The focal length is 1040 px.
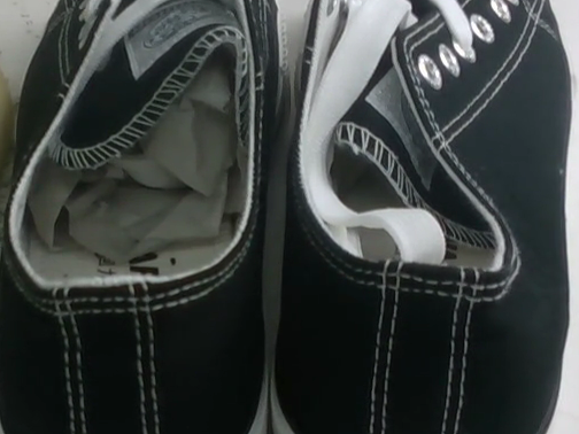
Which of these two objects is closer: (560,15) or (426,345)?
(426,345)

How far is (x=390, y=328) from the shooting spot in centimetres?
22.0

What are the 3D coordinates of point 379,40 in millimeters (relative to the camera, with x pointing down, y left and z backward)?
(-45, -23, -277)

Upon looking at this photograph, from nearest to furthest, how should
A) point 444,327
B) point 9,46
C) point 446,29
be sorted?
1. point 444,327
2. point 446,29
3. point 9,46

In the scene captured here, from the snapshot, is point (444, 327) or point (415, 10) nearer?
point (444, 327)

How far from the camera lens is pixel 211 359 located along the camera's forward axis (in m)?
0.229

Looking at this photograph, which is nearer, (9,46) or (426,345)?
(426,345)

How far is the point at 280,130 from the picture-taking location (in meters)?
0.319

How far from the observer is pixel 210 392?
232 millimetres

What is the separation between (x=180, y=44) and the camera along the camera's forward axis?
0.281m

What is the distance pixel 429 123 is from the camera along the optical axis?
0.258 metres

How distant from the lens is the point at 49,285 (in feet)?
0.710

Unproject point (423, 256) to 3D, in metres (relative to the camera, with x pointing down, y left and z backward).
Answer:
(0.009, -0.029, -0.232)

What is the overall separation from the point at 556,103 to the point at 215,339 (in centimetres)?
11.9

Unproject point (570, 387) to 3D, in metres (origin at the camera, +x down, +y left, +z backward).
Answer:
(0.048, -0.078, -0.295)

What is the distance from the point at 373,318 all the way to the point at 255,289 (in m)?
0.035

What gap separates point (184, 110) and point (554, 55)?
10.1 cm

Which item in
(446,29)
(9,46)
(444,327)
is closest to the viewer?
(444,327)

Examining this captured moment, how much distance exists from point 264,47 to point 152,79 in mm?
45

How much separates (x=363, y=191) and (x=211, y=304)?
59mm

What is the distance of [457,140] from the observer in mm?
258

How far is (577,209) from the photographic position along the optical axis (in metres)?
0.352

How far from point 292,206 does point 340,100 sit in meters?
0.036
